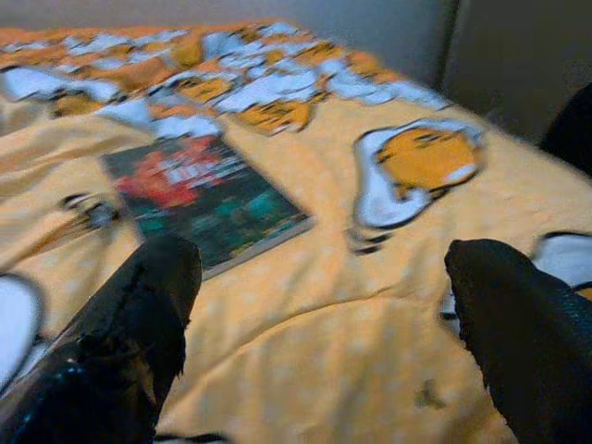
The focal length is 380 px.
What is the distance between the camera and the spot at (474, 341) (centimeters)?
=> 9.1 centimeters
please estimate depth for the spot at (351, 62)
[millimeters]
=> 760 millimeters
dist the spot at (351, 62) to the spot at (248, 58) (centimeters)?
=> 22.7 centimeters
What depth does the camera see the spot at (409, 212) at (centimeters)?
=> 34.8 centimeters
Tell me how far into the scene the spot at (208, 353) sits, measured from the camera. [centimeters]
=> 25.6 centimeters
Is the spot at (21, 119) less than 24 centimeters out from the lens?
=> no
